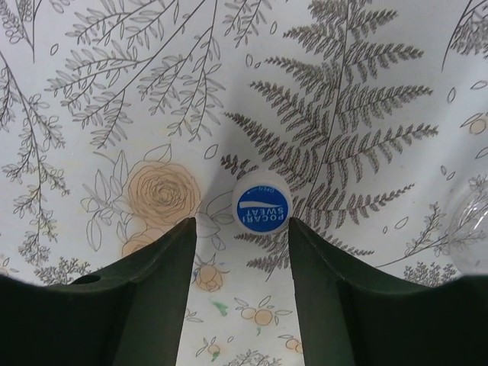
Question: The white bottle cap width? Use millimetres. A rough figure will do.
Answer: About 28 mm.

